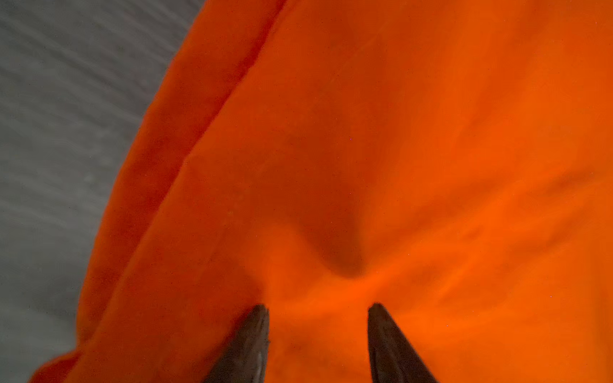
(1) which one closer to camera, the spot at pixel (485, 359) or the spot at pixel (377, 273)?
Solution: The spot at pixel (377, 273).
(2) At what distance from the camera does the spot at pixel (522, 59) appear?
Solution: 3.2 in.
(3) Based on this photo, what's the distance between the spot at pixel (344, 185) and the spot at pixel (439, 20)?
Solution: 2.3 in.
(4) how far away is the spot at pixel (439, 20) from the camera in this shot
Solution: 2.8 in.
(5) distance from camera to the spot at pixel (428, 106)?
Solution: 3.2 in.
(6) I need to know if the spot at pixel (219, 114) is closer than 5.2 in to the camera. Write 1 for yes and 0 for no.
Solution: 1
